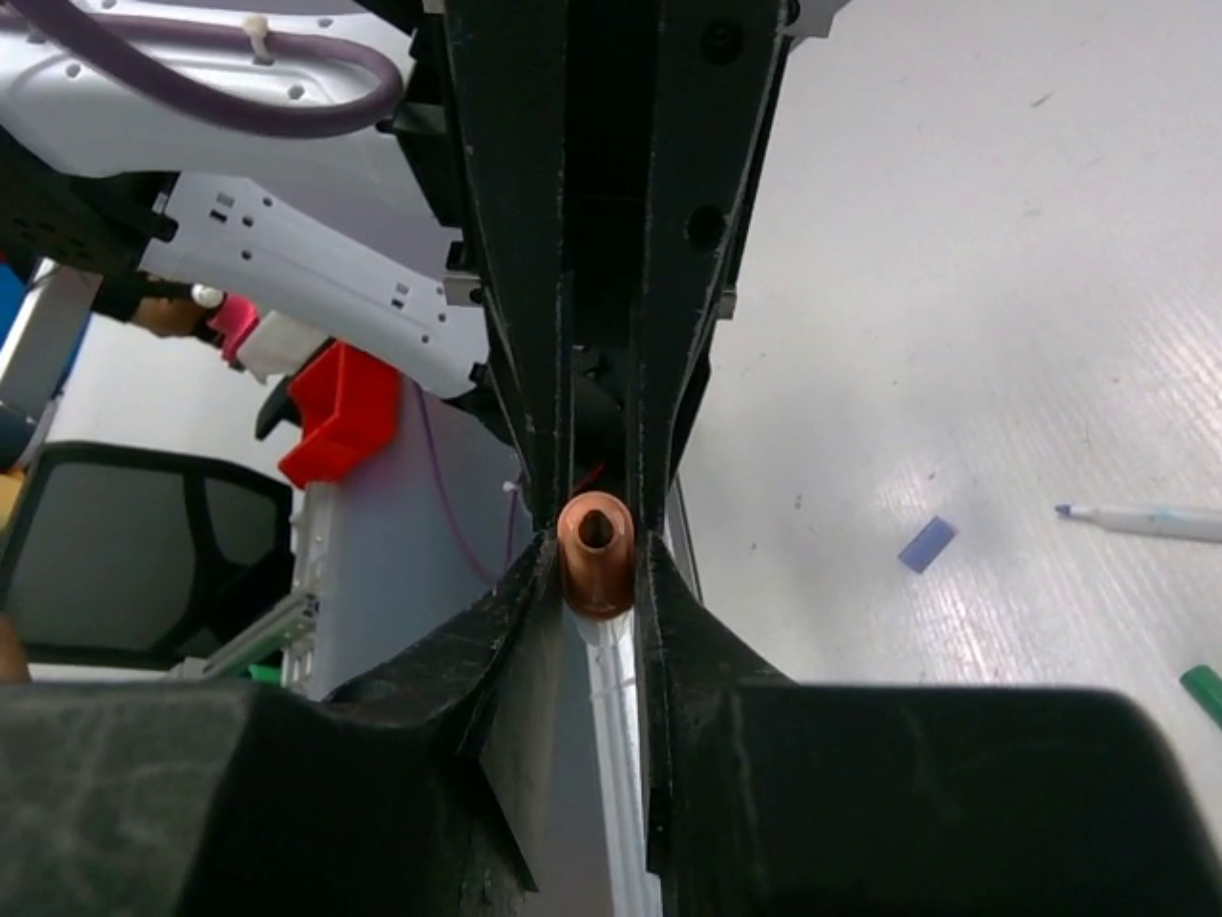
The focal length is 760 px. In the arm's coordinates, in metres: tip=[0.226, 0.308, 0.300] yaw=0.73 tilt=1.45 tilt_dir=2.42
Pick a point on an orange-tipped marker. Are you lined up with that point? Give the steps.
Orange-tipped marker: at (596, 526)
Going straight down, the gripper lands at: (1050, 739)
Error right in the picture ≈ 0.009 m (measured in the arm's xy plane; from this camera angle, the point appears left of the landing spot)
Error up in the picture ≈ -0.001 m
Picture right, in the arm's axes = (cos(yaw), sin(yaw)) = (cos(0.73), sin(0.73)) = (0.745, 0.667)
Picture up, in the arm's axes = (-sin(yaw), cos(yaw)) = (-0.667, 0.745)
Move = error right × picture right + error up × picture up = 0.009 × (0.745, 0.667) + (-0.001) × (-0.667, 0.745) = (0.007, 0.005) m
New position = tip + move = (0.226, 0.308) + (0.007, 0.005) = (0.233, 0.313) m
Distance to move = √(0.007² + 0.005²) = 0.009 m
Lined up (within 0.02 m)? 0.009 < 0.02, so yes
